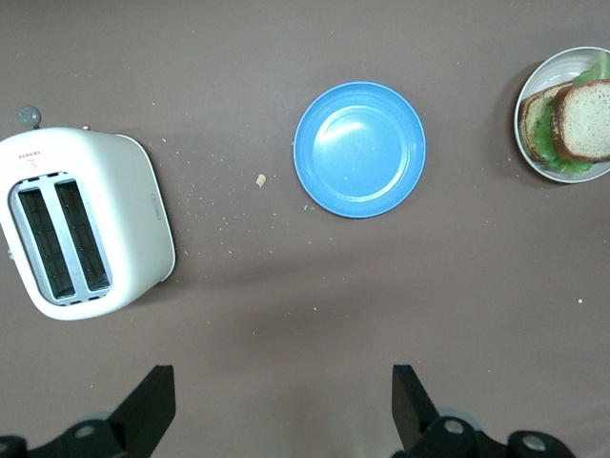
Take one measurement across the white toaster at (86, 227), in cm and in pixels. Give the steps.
Actual size ≈ 21.4 cm
Opposite edges: (55, 127), (112, 310)
Size in pixels = √((112 - 55)² + (310 - 127)²) = 192 px
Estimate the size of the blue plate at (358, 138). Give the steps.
Actual size ≈ 19.9 cm
Opposite edges: (359, 82), (359, 217)
Size in pixels = 217 - 82 = 135 px
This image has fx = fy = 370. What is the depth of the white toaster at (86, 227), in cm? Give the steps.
Distance from the camera = focal length · actual size / size in pixels = 370 · 21.4 / 192 = 41.2 cm
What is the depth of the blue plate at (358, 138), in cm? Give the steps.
Distance from the camera = focal length · actual size / size in pixels = 370 · 19.9 / 135 = 54.5 cm
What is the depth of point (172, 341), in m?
0.61
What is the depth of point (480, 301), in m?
0.62
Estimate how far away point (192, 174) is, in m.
0.57
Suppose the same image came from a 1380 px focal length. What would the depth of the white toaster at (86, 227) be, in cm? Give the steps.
Distance from the camera = focal length · actual size / size in pixels = 1380 · 21.4 / 192 = 153.8 cm
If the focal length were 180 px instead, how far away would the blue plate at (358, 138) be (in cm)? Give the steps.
Distance from the camera = focal length · actual size / size in pixels = 180 · 19.9 / 135 = 26.5 cm
